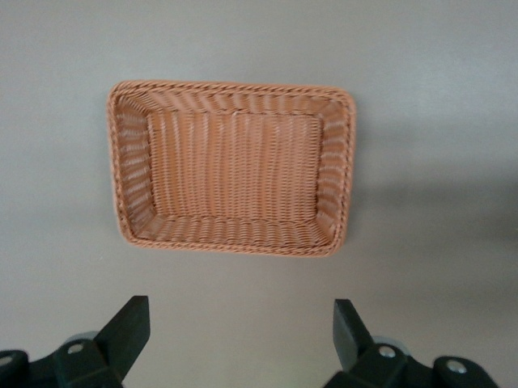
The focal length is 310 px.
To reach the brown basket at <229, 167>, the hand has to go left.
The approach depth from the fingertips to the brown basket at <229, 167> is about 35.0 cm.
